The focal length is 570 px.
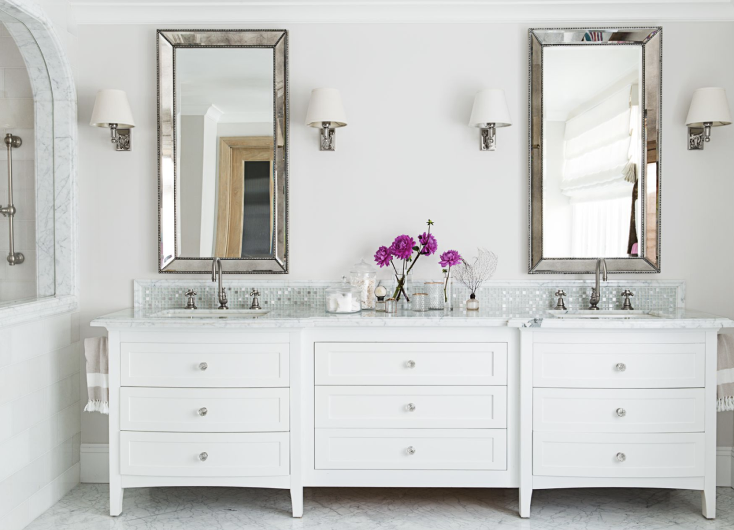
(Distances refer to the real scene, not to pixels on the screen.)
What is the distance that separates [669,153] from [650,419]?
1.29 m

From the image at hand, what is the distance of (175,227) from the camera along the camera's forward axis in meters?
2.83

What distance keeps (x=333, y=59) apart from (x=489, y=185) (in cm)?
99

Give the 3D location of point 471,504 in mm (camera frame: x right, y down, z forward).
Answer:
(469, 1071, 2555)

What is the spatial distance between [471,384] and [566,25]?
180cm

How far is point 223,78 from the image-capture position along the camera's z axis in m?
2.80

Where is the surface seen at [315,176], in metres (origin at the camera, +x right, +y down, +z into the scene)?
(-0.26, -0.44, 2.83)

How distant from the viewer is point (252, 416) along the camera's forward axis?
7.82ft

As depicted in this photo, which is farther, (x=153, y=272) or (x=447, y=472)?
(x=153, y=272)

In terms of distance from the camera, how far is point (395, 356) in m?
2.40

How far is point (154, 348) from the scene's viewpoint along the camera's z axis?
239cm

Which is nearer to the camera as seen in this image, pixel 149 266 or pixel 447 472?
pixel 447 472

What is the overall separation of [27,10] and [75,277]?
119 centimetres

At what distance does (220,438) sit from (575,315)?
1663 millimetres

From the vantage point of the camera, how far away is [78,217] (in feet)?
9.27

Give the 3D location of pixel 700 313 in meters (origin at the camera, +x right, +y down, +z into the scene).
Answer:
(1.48, 0.22, 2.54)

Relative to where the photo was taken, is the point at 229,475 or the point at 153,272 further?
the point at 153,272

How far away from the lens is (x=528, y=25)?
280 centimetres

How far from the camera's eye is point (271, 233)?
111 inches

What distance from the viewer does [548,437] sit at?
94.0 inches

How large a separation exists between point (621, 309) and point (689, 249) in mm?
456
